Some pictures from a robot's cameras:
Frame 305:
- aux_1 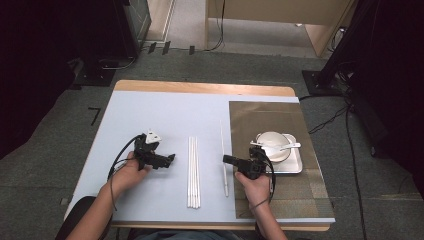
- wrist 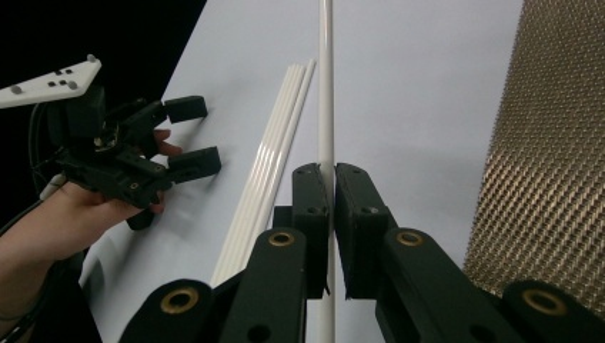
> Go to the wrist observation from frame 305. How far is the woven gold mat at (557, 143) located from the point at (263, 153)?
Approximately 16.5 cm.
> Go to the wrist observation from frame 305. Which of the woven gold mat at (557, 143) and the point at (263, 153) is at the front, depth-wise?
The woven gold mat at (557, 143).
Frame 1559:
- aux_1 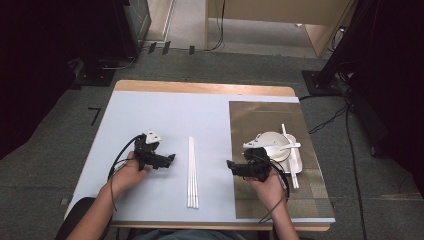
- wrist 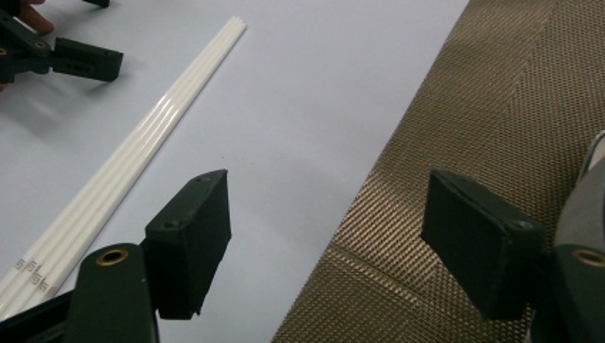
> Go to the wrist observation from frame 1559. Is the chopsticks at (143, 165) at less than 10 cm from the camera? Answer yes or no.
No.
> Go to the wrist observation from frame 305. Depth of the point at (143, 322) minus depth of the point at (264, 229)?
Approximately -14.8 cm.
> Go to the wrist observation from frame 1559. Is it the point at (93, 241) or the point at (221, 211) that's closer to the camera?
The point at (221, 211).
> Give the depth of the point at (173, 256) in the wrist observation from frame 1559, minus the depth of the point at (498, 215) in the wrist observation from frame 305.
-4.0 cm.
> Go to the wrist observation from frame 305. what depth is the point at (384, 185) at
Approximately 14.7 cm.
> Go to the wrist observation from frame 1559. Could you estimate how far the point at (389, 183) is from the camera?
Approximately 16.9 cm.
